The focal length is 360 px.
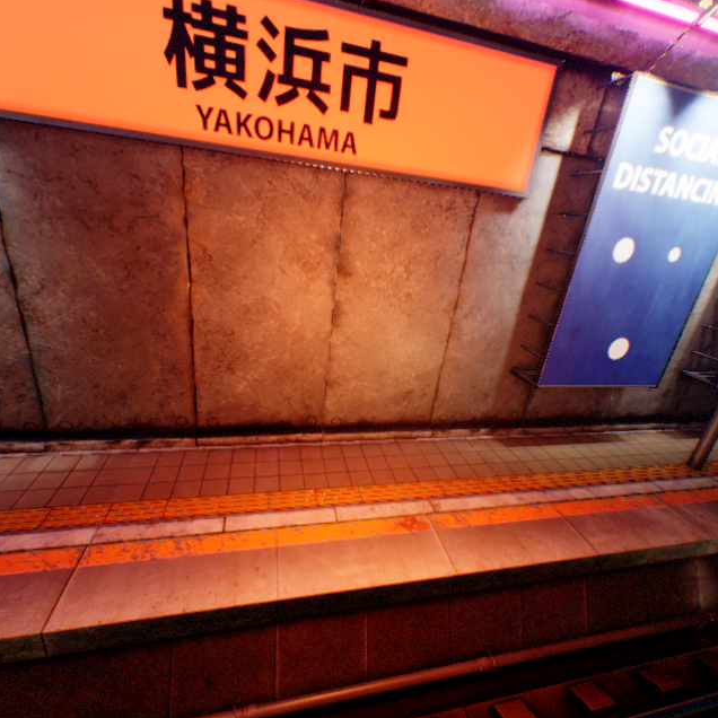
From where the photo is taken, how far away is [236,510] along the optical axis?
4.58 meters

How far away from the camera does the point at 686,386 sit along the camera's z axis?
7985 millimetres

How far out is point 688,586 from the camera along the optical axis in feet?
17.3

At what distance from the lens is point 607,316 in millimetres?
5884

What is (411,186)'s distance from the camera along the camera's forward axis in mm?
5080

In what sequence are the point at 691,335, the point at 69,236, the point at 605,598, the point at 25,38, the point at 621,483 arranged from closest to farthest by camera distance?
the point at 25,38
the point at 69,236
the point at 605,598
the point at 621,483
the point at 691,335

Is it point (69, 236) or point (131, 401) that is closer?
point (69, 236)

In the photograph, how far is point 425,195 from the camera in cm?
517

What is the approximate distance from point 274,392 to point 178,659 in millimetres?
3334

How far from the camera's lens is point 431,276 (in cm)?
564

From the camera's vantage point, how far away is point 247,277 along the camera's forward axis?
5.06 metres

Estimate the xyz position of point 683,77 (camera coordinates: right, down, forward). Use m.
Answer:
(4.62, -4.01, 5.15)

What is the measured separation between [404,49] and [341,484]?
5676 millimetres

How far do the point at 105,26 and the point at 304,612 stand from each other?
6.39m

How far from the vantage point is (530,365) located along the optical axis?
22.2ft

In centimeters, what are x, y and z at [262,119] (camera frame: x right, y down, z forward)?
(-114, -284, 427)

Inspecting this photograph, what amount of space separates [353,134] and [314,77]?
734 mm

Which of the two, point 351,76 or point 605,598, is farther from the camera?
point 605,598

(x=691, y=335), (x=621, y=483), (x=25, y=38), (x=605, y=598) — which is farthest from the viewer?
(x=691, y=335)

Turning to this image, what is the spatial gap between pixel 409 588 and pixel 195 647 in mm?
2266

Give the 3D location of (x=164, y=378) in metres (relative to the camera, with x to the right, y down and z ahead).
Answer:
(-2.88, 0.29, 5.32)

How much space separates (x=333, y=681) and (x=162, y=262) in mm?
5367

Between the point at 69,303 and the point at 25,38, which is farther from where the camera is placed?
the point at 69,303
